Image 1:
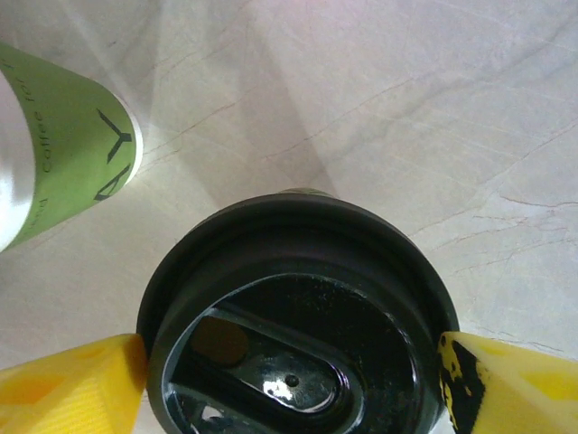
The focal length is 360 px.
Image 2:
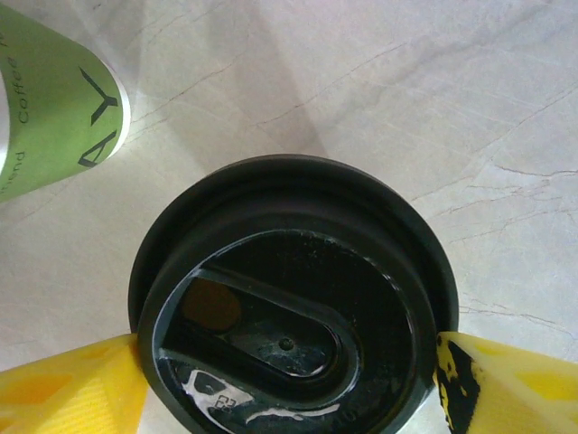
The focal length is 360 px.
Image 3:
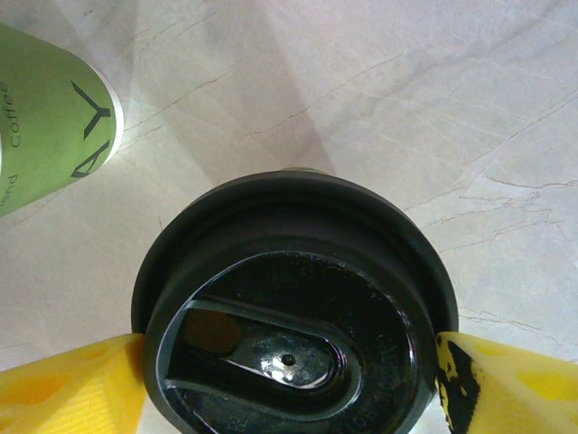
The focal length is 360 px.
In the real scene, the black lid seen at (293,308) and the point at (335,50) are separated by 14.0 cm, point to point.
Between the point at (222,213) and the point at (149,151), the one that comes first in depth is the point at (222,213).
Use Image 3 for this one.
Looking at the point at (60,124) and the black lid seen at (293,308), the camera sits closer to the black lid seen at (293,308).
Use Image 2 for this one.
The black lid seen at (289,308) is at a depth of 8.1 cm.
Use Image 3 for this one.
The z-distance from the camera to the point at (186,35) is 17.7 cm.
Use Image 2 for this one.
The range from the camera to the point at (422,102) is 18.1 cm.
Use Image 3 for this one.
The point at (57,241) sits 21.4 cm from the camera.
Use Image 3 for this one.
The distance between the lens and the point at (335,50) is 17.5 cm.
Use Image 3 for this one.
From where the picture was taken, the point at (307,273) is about 8.1 cm away.
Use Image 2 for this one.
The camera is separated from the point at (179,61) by 18.4 cm.
